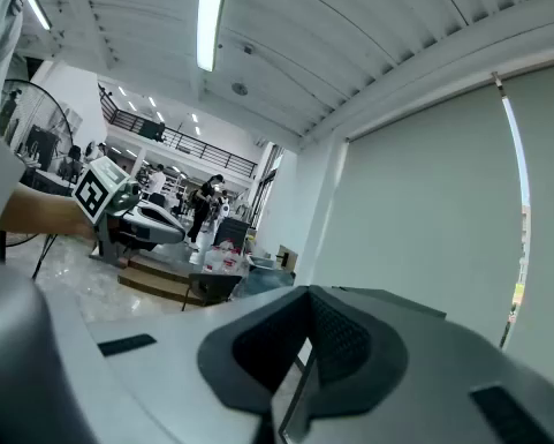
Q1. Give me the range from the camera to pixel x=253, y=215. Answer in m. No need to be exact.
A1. It's roughly 5.98 m from the lens.

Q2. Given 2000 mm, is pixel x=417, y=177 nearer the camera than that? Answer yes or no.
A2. Yes.

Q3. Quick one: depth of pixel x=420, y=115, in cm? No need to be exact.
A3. The depth is 101 cm.

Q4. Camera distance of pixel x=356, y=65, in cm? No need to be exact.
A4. Depth: 116 cm.

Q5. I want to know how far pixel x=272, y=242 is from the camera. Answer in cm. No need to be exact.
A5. Estimated at 300 cm.

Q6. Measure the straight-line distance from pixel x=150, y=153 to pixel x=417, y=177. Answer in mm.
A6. Looks like 8569 mm.

